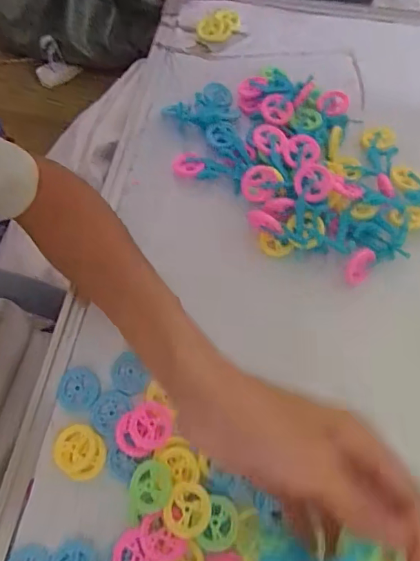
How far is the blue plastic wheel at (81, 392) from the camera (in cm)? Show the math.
Edge pixels: (78, 366), (78, 414)
True size ≈ 3.5 cm
Apparent size = 414 − 366 = 48 px
Focal length ≈ 450 px
Depth = focal length × true size ÷ apparent size = 450 × 3.5 ÷ 48 = 32.8 cm
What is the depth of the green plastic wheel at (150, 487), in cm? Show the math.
Edge pixels: (150, 458), (150, 514)
True size ≈ 3.6 cm
Apparent size = 514 − 458 = 56 px
Depth = focal length × true size ÷ apparent size = 450 × 3.6 ÷ 56 = 28.9 cm
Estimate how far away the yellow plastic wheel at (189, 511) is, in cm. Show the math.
Edge pixels: (185, 482), (185, 540)
True size ≈ 3.6 cm
Apparent size = 540 − 482 = 58 px
Depth = focal length × true size ÷ apparent size = 450 × 3.6 ÷ 58 = 27.9 cm
